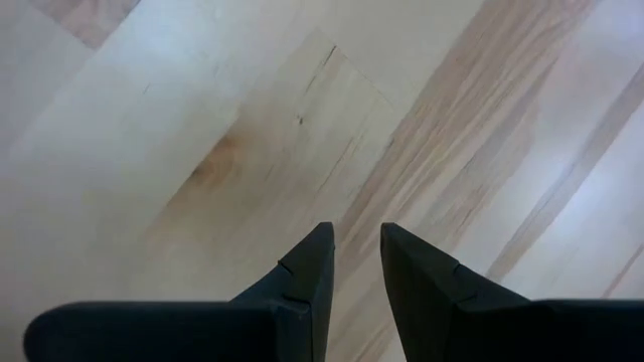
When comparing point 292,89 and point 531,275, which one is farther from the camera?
point 531,275

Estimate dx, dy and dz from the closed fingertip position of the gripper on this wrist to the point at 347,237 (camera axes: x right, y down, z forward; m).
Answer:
(-0.001, 0.003, 0.024)

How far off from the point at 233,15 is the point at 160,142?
48 millimetres

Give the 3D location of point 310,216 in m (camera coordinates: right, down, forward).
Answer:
(-0.006, 0.013, 0.127)

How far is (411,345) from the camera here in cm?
7.4

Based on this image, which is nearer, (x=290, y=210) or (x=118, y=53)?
(x=118, y=53)

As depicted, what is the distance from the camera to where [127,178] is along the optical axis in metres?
0.10

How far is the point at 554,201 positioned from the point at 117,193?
0.636 feet

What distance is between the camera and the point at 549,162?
15.8 cm

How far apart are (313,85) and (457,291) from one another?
0.08 m

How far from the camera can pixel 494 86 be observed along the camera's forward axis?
0.461 ft

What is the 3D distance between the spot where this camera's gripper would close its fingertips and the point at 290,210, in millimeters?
29

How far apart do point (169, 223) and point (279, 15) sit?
0.08 meters

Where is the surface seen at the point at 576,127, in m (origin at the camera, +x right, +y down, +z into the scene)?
(0.124, -0.028, 0.159)

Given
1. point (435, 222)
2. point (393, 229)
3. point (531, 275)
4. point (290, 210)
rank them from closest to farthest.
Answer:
point (393, 229) → point (290, 210) → point (435, 222) → point (531, 275)

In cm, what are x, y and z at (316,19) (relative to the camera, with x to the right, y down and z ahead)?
(-0.3, -5.8, 11.4)

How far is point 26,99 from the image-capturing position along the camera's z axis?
0.308 feet

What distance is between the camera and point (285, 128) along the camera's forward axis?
0.386 ft

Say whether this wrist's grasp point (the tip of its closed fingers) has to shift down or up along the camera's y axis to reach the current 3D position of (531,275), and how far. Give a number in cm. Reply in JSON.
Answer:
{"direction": "down", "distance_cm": 2.9}

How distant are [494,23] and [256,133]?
4.28 inches

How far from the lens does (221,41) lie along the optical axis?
0.11m

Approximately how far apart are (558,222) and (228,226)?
0.539 feet

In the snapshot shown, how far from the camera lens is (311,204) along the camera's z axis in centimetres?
12.6

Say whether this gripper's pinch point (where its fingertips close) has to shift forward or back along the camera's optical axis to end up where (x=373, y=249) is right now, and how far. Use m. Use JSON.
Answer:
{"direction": "forward", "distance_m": 0.028}

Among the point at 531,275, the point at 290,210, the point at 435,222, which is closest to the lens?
the point at 290,210

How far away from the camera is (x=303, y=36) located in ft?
0.37

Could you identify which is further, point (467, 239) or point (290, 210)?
point (467, 239)
